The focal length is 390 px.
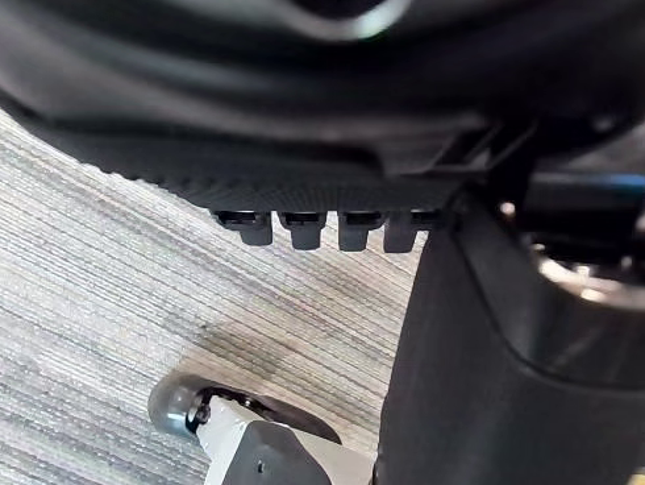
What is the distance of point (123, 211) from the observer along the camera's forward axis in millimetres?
410

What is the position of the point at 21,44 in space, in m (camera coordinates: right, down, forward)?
(-0.032, -0.021, 0.044)

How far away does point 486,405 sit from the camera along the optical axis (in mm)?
44

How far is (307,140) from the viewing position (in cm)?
5.0

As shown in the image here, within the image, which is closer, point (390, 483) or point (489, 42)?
point (489, 42)

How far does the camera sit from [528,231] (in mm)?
50

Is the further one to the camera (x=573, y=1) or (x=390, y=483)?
(x=390, y=483)

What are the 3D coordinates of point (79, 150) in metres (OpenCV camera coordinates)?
(-0.033, -0.012, 0.056)

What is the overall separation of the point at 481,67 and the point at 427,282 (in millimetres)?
34

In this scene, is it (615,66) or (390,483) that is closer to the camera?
(615,66)

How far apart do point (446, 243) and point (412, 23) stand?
0.101ft

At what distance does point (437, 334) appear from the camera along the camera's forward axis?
5.7cm

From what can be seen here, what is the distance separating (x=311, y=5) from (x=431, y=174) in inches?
1.00

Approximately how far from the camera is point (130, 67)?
4.5 cm

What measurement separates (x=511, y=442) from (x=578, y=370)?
1.2 cm

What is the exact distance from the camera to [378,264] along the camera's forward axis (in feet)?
1.547

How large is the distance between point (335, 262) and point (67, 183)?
285 mm

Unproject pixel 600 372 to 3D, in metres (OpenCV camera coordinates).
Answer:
(0.028, 0.013, 0.038)

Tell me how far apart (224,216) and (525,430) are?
0.080 m

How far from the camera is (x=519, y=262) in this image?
0.141 ft

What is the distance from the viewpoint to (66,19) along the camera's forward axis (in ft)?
0.137
